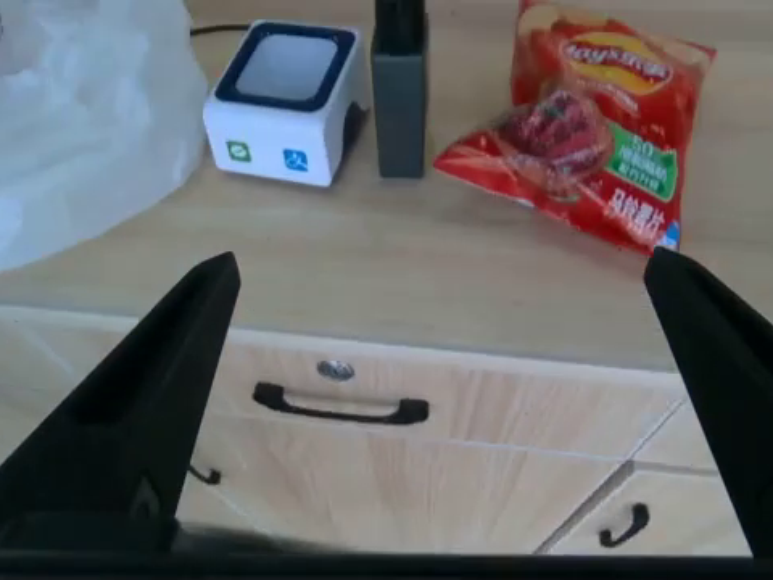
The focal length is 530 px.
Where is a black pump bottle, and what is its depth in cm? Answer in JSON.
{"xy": [400, 97], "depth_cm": 35.3}
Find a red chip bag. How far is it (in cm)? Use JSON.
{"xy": [586, 137], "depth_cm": 36.3}
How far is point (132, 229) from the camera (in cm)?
38.4
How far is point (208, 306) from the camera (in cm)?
10.6
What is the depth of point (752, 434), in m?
0.087
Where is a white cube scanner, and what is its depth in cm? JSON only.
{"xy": [285, 105], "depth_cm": 37.4}
